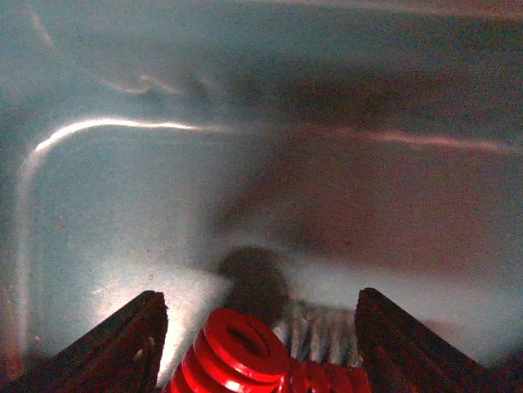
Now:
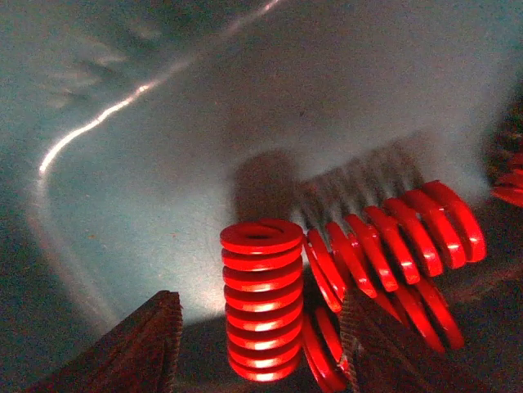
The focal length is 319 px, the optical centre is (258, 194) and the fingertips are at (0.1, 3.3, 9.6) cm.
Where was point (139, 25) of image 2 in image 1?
[267, 83]
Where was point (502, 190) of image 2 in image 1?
out of view
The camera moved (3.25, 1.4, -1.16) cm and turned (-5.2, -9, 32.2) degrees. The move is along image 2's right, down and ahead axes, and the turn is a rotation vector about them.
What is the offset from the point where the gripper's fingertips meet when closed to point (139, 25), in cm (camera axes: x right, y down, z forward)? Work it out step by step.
In image 1: (267, 83)
Lens distortion: small
With the camera's turn undone = (267, 83) rotated by (5.2, 9, -32.2) degrees = (245, 50)
Shift in x = 245 - 139 = 106 px
Pixels from centre = 245 - 258 = -13 px
Depth = (focal length * move right - pixels from centre * move ahead) / shift = (319 * 3.25 - (-13) * (-1.16)) / 106 = (1036.75 - 15.08) / 106 = 1021.67 / 106 = 9.6 cm
Right of the camera ≈ -3.7 cm
Down from the camera ≈ -5.2 cm
Offset = (right, down, depth) - fingertips = (-3.7, -5.2, 9.6) - (0.1, 3.3, 9.6) = (-3.8, -8.5, 0.0) cm
Is that point where the fingertips would close? no
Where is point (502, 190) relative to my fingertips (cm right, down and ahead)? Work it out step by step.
In image 1: out of view, so can't triangulate
Depth ≈ 10.7 cm
Right of the camera = (x - centre x) * depth / focal length = (502 - 258) * 10.7 / 319 = 8.2 cm
Down from the camera = (y - centre y) * depth / focal length = (190 - 194) * 10.7 / 319 = -0.1 cm
Offset = (right, down, depth) - fingertips = (8.2, -0.1, 10.7) - (0.1, 3.3, 9.6) = (8.1, -3.4, 1.1) cm
Is that point where the fingertips would close? no
